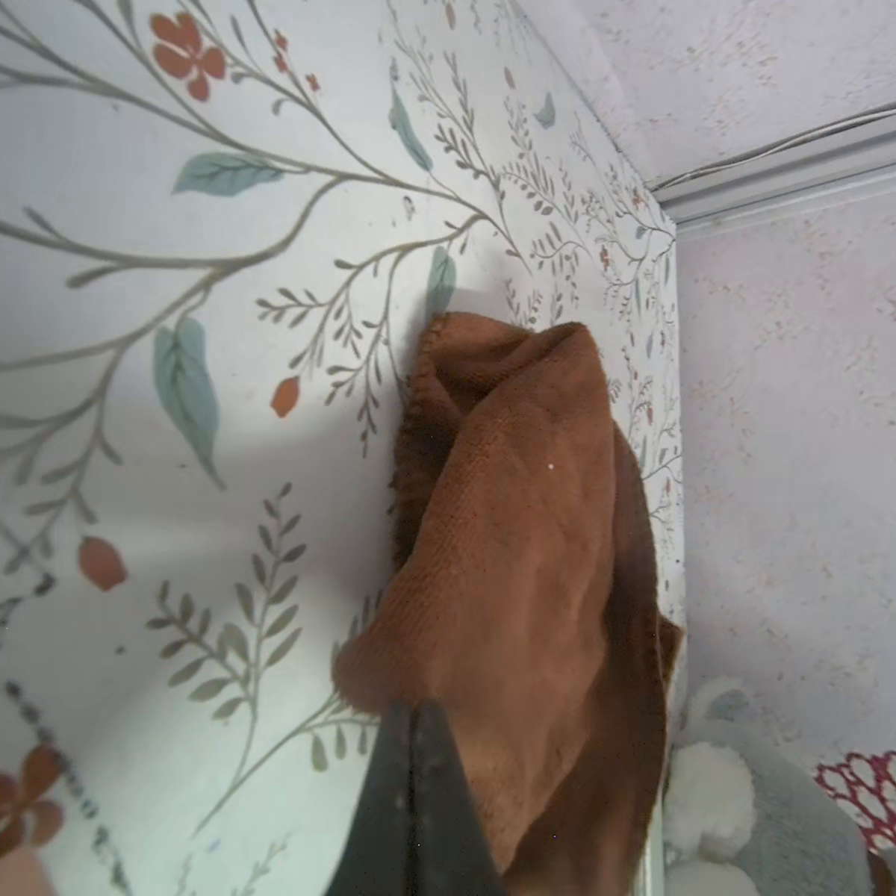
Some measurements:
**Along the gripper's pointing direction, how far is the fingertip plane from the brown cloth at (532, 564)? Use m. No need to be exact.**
0.05m.

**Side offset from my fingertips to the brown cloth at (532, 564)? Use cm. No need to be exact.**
Right: 3cm.

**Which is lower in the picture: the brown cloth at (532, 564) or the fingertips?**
The fingertips.

